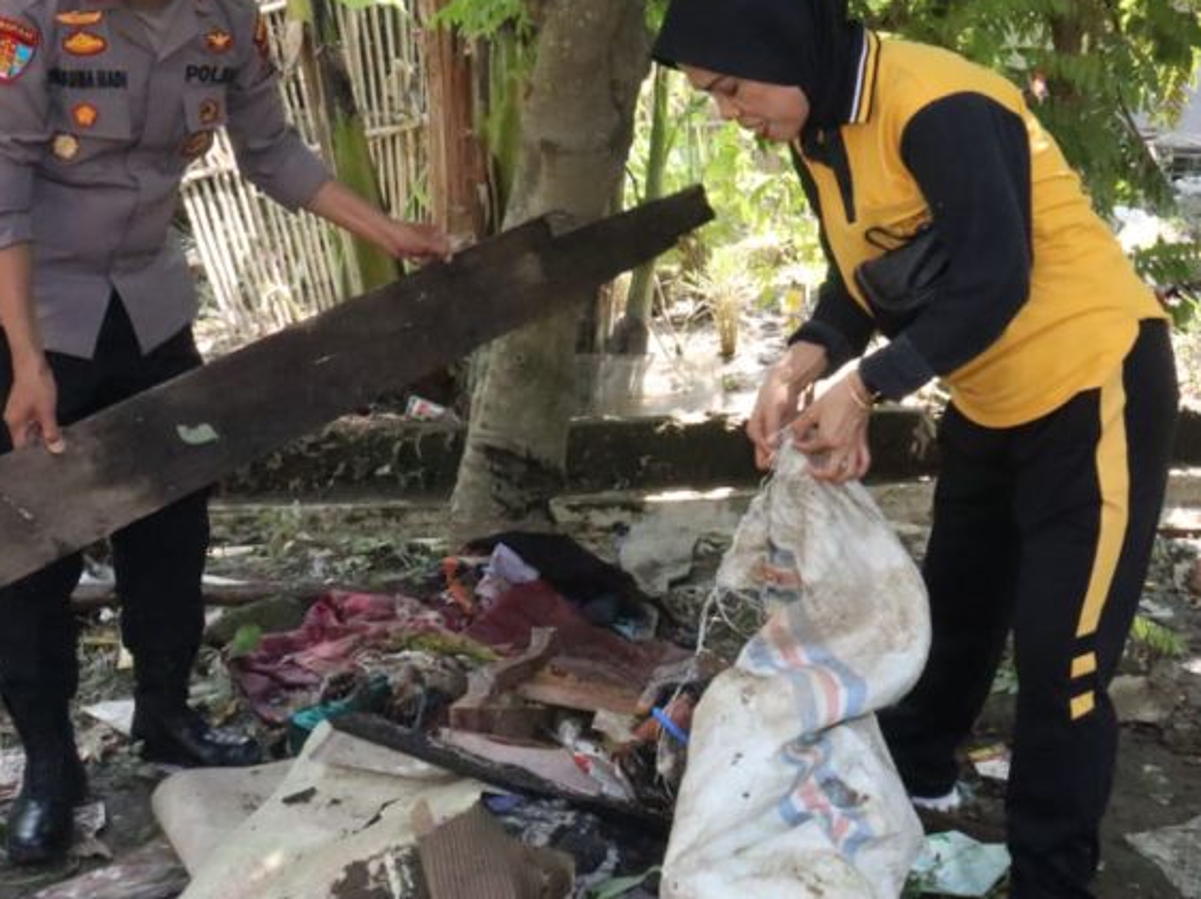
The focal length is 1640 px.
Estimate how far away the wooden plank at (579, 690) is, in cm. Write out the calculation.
Edges: (518, 686), (640, 700)
Physical span: about 27.9 cm
Apparent span = sqrt((640 - 518)^2 + (700 - 686)^2) = 123 px
Depth = focal length * physical span / apparent span = 1640 * 27.9 / 123 = 372.0 cm
